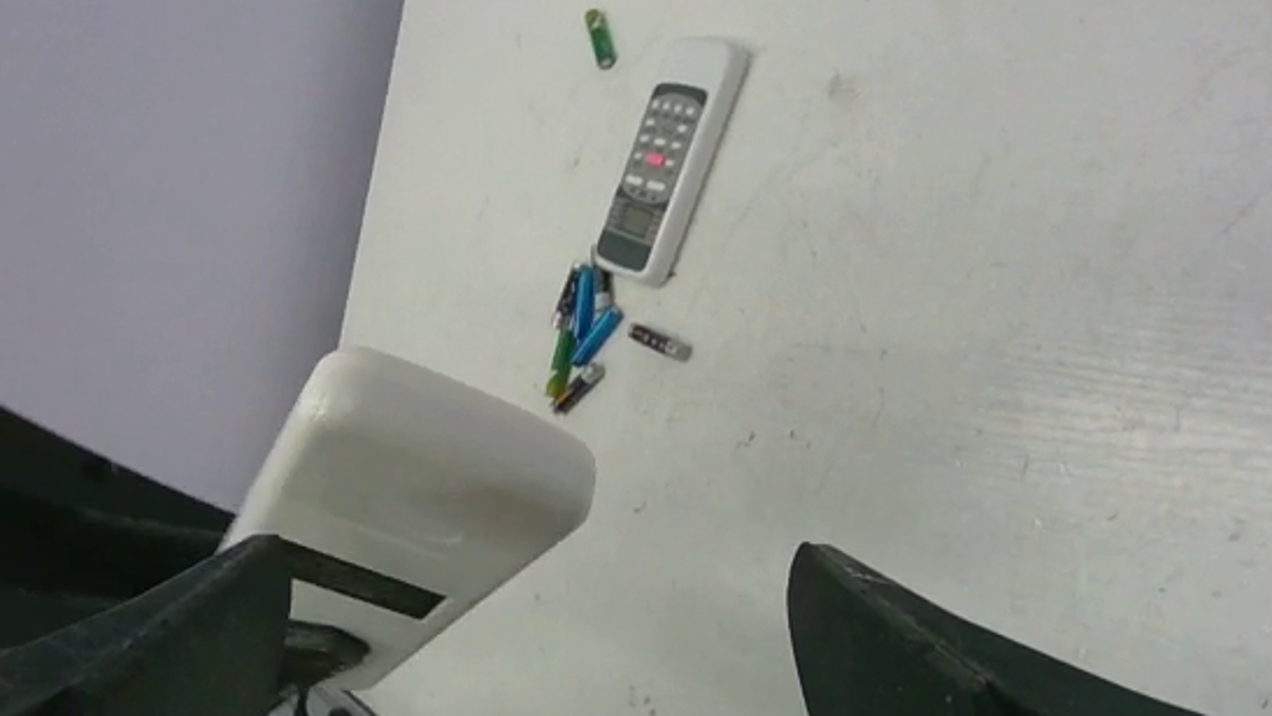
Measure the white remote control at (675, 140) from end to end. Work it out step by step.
True size ~ 13.2 cm
Edge pixels: (627, 275), (713, 39)
Size in the image = sqrt((713 - 627)**2 + (275 - 39)**2) = 251 px
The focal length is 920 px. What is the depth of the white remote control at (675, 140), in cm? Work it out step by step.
Depth = focal length * true size / size in the image = 920 * 13.2 / 251 = 48.4 cm
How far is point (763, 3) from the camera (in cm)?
47.9
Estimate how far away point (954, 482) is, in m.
0.368
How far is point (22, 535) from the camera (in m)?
0.225
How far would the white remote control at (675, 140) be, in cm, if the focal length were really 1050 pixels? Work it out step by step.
Depth = focal length * true size / size in the image = 1050 * 13.2 / 251 = 55.2 cm
